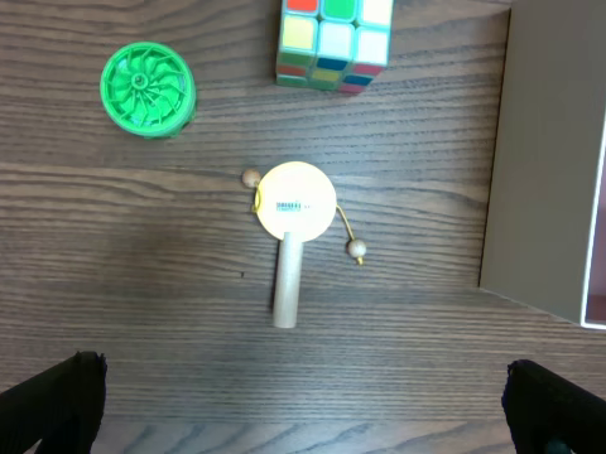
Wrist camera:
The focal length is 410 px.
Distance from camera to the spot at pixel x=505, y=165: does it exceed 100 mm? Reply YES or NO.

YES

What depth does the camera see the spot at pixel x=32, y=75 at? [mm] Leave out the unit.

245

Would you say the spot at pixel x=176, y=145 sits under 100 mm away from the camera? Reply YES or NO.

NO

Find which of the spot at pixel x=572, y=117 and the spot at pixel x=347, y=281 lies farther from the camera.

spot at pixel x=347, y=281

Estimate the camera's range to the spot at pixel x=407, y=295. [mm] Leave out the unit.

274

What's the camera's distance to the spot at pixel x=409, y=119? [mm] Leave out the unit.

268

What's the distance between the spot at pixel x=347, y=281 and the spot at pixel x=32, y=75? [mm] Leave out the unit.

231

